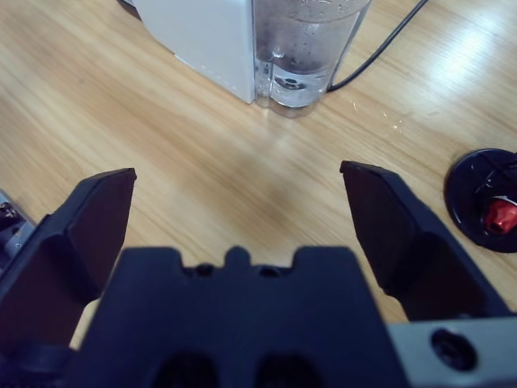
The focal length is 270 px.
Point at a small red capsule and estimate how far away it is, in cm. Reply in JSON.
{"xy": [499, 215], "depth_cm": 24.2}
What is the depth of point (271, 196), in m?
0.301
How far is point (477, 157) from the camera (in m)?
0.282
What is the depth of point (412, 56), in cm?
32.7
